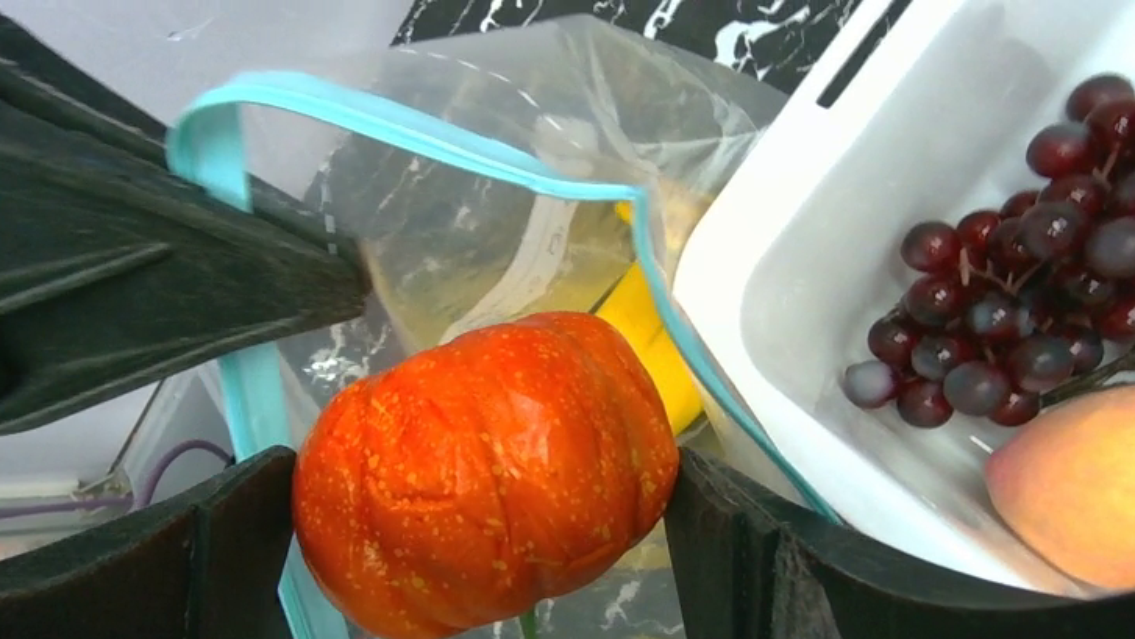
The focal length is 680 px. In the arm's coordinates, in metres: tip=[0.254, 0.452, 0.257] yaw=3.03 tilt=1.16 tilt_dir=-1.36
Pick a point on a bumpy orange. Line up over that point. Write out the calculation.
Bumpy orange: pixel (486, 467)
Spot straight below the gripper: (480, 459)
Gap right in the picture: about 0.027 m
Gap up in the picture: about -0.004 m
Picture right, in the arm's axes = (cos(yaw), sin(yaw)) = (cos(3.03), sin(3.03)) = (-0.994, 0.111)
Picture up, in the arm's axes = (-sin(yaw), cos(yaw)) = (-0.111, -0.994)
Move = gap right * picture right + gap up * picture up = 0.027 * (-0.994, 0.111) + (-0.004) * (-0.111, -0.994) = (-0.026, 0.007) m
Target = tip + move = (0.254, 0.452) + (-0.026, 0.007) = (0.228, 0.459) m
Distance to move = sqrt((-0.026)^2 + 0.007^2) = 0.027 m
Lined up before the move (within 0.02 m)? 0.027 >= 0.02, so no
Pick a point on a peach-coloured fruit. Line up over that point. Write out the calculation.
Peach-coloured fruit: pixel (1084, 469)
Spot straight below the gripper: (480, 459)
Gap right in the picture: about 0.120 m
Gap up in the picture: about -0.001 m
Picture right, in the arm's axes = (cos(yaw), sin(yaw)) = (cos(3.03), sin(3.03)) = (-0.994, 0.111)
Picture up, in the arm's axes = (-sin(yaw), cos(yaw)) = (-0.111, -0.994)
Move = gap right * picture right + gap up * picture up = 0.120 * (-0.994, 0.111) + (-0.001) * (-0.111, -0.994) = (-0.119, 0.014) m
Target = tip + move = (0.254, 0.452) + (-0.119, 0.014) = (0.135, 0.466) m
Distance to move = sqrt((-0.119)^2 + 0.014^2) = 0.120 m
Lined up before the move (within 0.02 m)? 0.120 >= 0.02, so no
